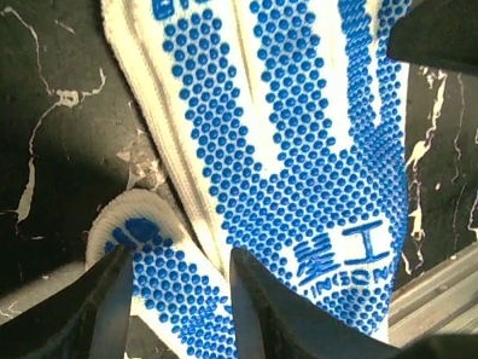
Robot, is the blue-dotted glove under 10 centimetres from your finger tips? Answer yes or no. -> yes
